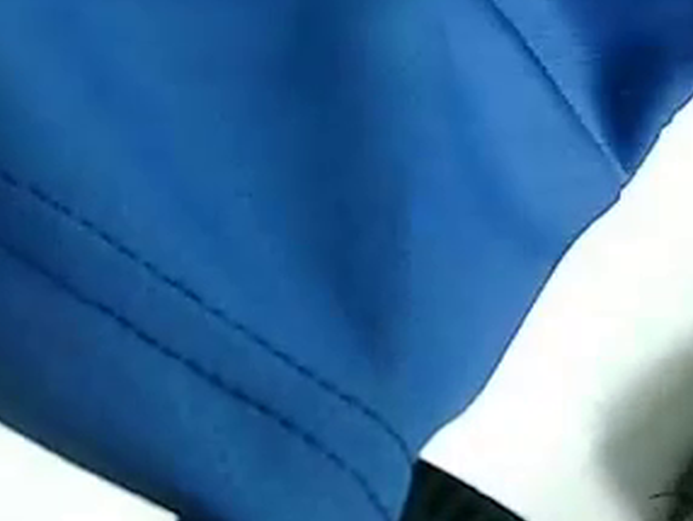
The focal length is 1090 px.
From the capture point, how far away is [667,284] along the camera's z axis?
21.4 cm

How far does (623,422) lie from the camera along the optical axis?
0.214m

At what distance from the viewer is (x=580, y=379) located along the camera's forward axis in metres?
0.210

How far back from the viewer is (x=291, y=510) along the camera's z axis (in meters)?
0.118

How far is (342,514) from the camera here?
0.120 metres

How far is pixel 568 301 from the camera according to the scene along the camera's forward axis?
0.680 ft

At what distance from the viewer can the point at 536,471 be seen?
0.210 meters
